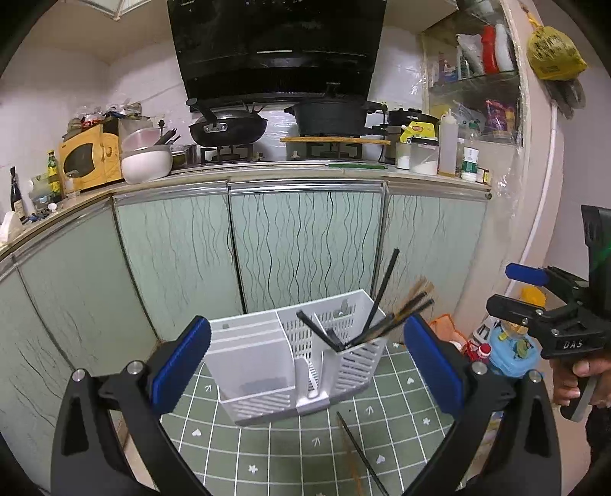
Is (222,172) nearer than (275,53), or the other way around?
(222,172)

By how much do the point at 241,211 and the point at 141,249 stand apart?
40.4cm

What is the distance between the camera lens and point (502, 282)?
0.614 metres

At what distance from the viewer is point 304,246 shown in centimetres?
70.7

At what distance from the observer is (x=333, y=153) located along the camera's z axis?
2.907 feet

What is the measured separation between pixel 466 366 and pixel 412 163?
771mm

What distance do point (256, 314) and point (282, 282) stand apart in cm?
46.4

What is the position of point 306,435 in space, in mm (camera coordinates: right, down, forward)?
(1, 287, 290)

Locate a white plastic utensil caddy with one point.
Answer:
[293, 355]

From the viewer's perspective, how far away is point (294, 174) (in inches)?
24.12

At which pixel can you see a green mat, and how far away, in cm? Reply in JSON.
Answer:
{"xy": [290, 450], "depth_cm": 26.5}

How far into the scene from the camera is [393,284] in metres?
0.768

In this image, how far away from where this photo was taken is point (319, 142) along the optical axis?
0.863 meters

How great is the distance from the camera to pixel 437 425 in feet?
0.912

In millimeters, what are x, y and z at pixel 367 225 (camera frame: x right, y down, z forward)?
(184, -87, 684)

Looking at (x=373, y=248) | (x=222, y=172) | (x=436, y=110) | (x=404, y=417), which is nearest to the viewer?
(x=404, y=417)

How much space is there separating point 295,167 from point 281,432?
24.36 inches

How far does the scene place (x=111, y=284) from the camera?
1.961ft

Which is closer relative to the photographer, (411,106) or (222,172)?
(222,172)
